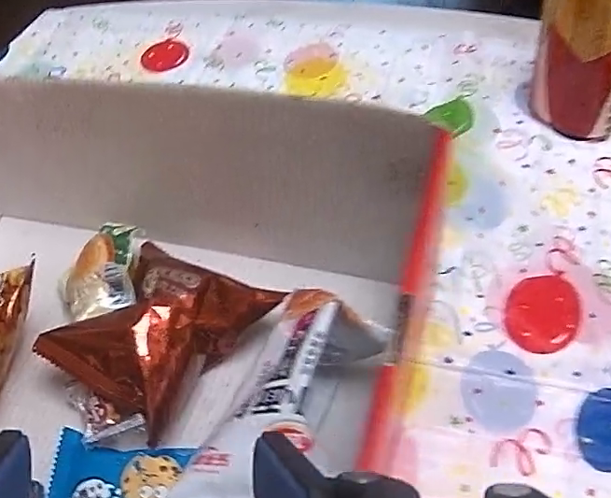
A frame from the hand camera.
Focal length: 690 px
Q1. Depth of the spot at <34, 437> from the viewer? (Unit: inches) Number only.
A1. 12.4

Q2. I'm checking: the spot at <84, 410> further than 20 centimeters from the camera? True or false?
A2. True.

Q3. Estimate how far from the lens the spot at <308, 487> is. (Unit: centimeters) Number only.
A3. 9.9

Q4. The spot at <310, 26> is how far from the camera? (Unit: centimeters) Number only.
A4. 56.1

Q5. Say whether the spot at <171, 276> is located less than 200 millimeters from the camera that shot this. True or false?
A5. False.

